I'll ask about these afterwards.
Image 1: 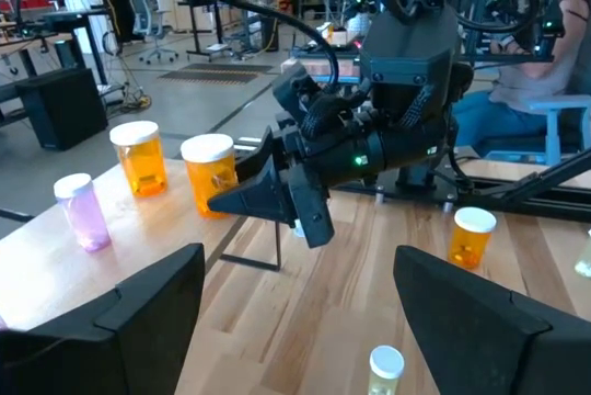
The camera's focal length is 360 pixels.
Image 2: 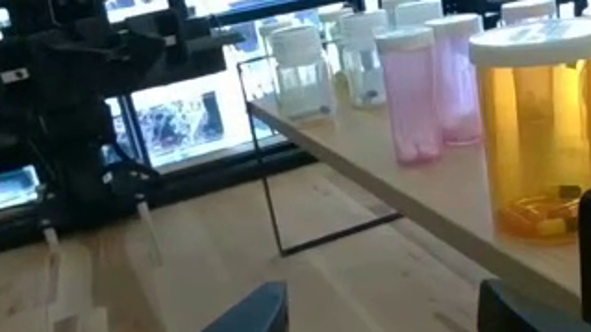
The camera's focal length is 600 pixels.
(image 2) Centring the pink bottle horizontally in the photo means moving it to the left.
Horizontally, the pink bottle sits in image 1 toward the left.
